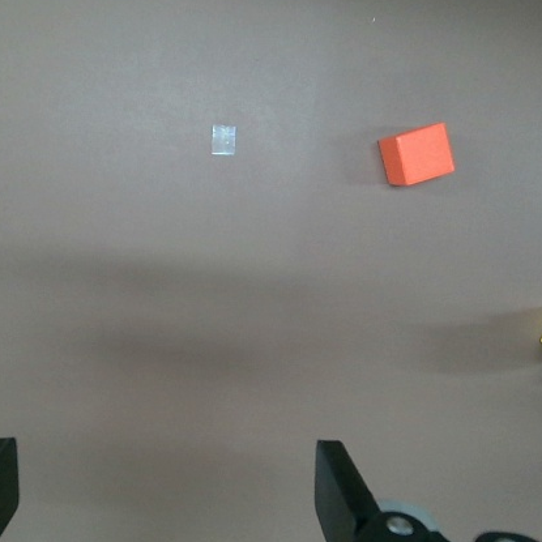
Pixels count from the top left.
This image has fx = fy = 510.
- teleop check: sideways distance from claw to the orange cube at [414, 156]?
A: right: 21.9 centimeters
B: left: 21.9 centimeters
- A: right: 21.9 centimeters
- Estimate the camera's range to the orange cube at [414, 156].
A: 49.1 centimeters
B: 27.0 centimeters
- A: 49.1 centimeters
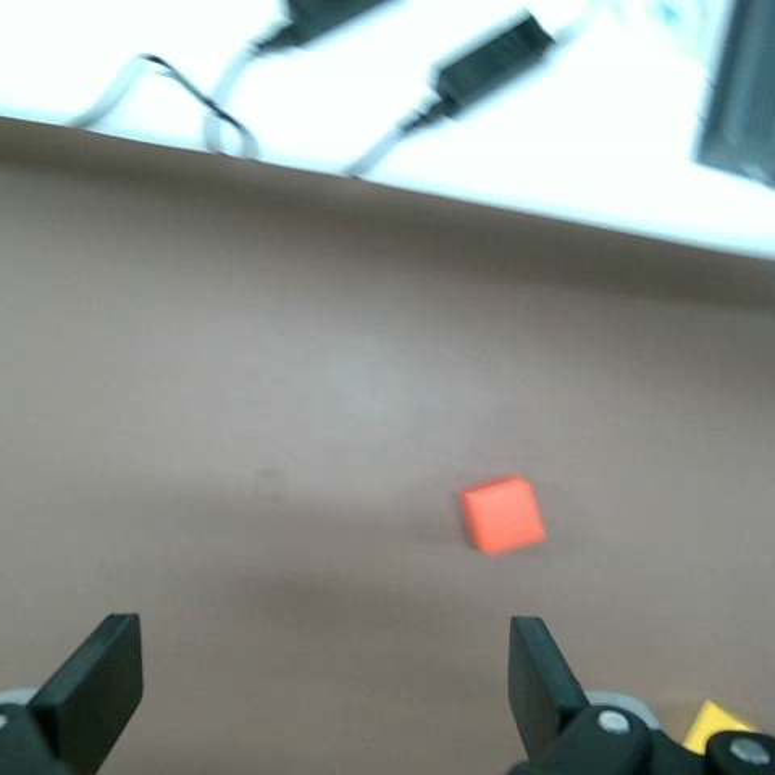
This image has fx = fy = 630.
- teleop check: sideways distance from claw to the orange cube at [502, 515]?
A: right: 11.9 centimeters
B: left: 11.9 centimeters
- A: right: 11.9 centimeters
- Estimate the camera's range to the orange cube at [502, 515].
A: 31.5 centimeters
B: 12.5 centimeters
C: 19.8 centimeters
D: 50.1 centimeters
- D: 50.1 centimeters
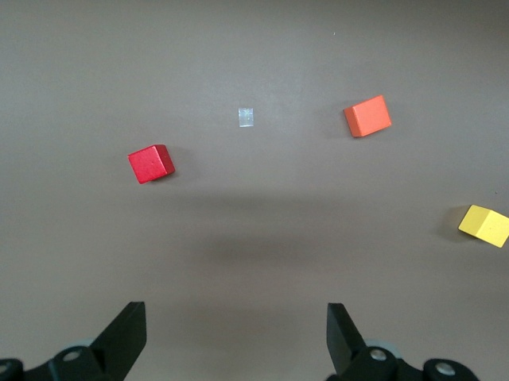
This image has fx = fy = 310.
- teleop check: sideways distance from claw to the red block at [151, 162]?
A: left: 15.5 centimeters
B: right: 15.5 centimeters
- A: left: 15.5 centimeters
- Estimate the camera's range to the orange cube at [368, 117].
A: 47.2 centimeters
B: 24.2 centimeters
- A: 47.2 centimeters
